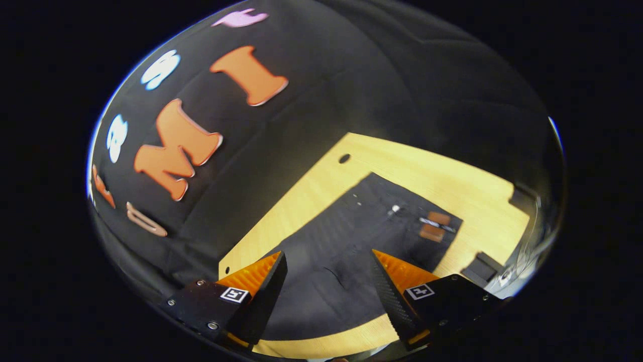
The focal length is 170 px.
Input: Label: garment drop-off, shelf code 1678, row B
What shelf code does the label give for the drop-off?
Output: Shelf code 1678
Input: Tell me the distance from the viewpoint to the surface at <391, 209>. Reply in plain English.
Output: Roughly 31.9 cm.
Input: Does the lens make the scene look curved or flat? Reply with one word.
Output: Curved
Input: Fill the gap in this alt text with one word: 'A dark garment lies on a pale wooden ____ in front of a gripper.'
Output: table
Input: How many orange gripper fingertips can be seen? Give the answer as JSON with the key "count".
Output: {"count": 2}
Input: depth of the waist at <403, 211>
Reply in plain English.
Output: About 29.6 cm from the camera.
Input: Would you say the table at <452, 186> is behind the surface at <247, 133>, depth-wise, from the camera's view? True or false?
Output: false
